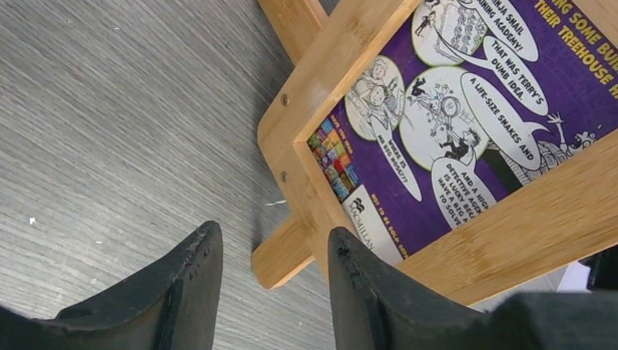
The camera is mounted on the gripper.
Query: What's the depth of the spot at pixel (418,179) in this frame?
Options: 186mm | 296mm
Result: 186mm
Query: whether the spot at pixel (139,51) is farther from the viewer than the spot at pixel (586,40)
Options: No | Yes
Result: Yes
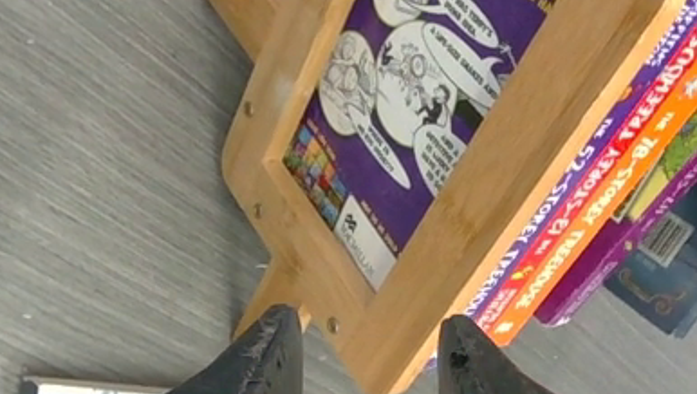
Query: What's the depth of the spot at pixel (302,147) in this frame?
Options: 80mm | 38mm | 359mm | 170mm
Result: 359mm
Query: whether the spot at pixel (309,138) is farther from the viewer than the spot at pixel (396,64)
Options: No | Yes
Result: Yes
